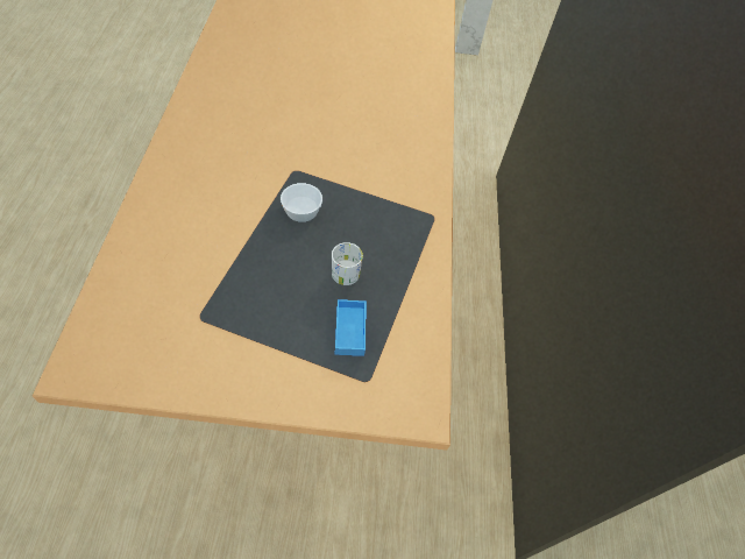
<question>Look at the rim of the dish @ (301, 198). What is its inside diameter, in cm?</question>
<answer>7</answer>
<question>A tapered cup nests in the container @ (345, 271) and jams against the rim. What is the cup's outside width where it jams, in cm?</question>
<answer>5</answer>
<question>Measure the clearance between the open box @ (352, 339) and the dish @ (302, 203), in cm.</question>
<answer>18</answer>
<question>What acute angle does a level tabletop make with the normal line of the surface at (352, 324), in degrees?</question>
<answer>90</answer>
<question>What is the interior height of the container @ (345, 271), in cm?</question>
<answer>5</answer>
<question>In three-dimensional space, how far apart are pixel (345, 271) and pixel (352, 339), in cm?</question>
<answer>11</answer>
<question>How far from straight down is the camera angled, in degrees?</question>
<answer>35</answer>
